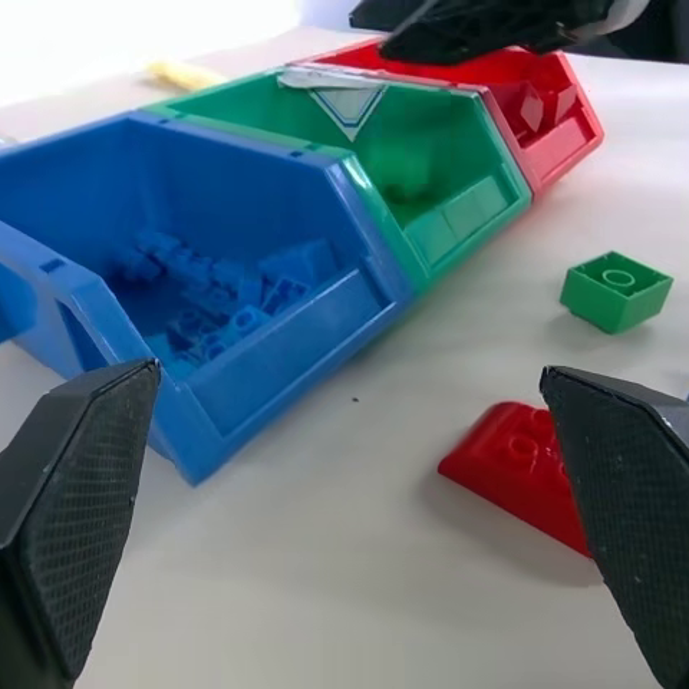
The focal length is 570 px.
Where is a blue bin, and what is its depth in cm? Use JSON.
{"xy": [132, 236], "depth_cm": 28.9}
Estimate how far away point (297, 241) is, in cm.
24.3
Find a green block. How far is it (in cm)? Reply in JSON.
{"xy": [610, 290], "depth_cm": 24.4}
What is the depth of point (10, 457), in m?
0.066
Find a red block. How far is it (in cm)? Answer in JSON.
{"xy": [505, 460], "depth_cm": 17.8}
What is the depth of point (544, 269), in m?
0.287
